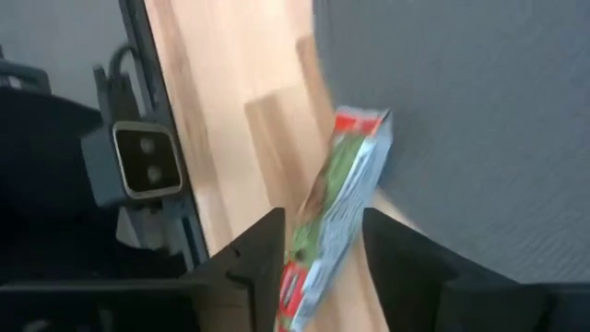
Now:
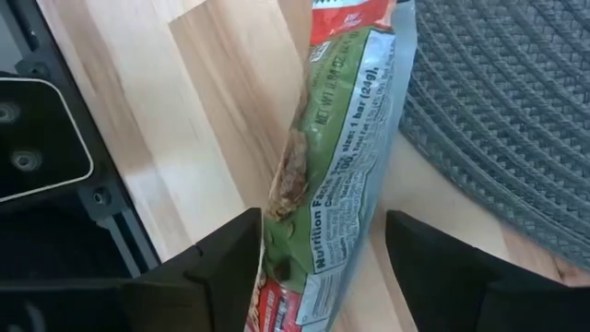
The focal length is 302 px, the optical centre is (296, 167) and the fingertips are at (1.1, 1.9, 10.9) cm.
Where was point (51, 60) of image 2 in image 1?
[165, 118]
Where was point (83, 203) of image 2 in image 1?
[163, 208]
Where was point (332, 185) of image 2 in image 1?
[335, 210]
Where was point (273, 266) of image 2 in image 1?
[294, 253]
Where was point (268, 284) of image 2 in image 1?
[289, 264]
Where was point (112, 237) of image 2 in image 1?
[178, 233]
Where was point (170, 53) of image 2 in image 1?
[242, 121]
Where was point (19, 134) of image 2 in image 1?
[152, 158]
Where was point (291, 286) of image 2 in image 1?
[302, 265]
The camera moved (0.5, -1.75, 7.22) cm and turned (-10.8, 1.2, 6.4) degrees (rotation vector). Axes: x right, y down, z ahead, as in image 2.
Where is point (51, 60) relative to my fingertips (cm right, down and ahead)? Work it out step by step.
In image 1: (165, 118)
Lens distortion: small
Corrected for the turn = (165, 118) rotated by (10.8, -1.2, -6.4) degrees = (143, 73)
Shift in x = 143 − 51 = 92 px
Pixels from centre = 143 − 296 = -153 px
Depth = (focal length × move right − pixels from centre × move ahead) ÷ shift = (302 × 0.5 − (-153) × 7.22) ÷ 92 = (151 − (-1104.66)) ÷ 92 = 1255.66 ÷ 92 = 13.6 cm
Right of the camera ≈ -11.2 cm
Down from the camera ≈ -4.9 cm
From the fingertips = (right, down, depth) − fingertips = (-11.2, -4.9, 13.6) − (1.1, 1.9, 10.9) = (-12.3, -6.8, 2.7) cm
Between the fingers? no
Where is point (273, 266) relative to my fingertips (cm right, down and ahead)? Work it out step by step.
In image 1: (294, 253)
Lens distortion: small
Corrected for the turn = (294, 253) rotated by (10.8, -1.2, -6.4) degrees = (294, 194)
Shift in y = 194 − 266 = -72 px
Pixels from centre = 194 − 167 = 27 px
Depth = (focal length × move down − pixels from centre × move ahead) ÷ shift = (302 × (-1.75) − 27 × 7.22) ÷ (-72) = (-528.5 − 194.94) ÷ (-72) = -723.44 ÷ (-72) = 10.0 cm
Right of the camera = (x − centre x) × depth ÷ focal length = (273 − 296) × 10.0 ÷ 302 = -0.8 cm
Down from the camera = (y − centre y) × depth ÷ focal length = (266 − 167) × 10.0 ÷ 302 = 3.3 cm
From the fingertips = (right, down, depth) − fingertips = (-0.8, 3.3, 10.0) − (1.1, 1.9, 10.9) = (-1.9, 1.4, -0.9) cm
Between the fingers? maybe
